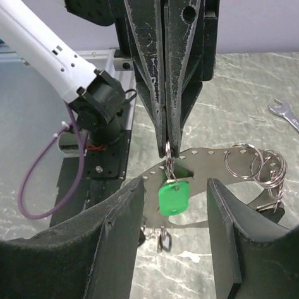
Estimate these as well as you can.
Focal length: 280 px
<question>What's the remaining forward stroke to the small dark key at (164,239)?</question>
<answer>Something like 0.097 metres.</answer>
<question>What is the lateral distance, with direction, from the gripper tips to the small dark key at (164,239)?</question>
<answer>My estimate is 0.030 metres left.</answer>
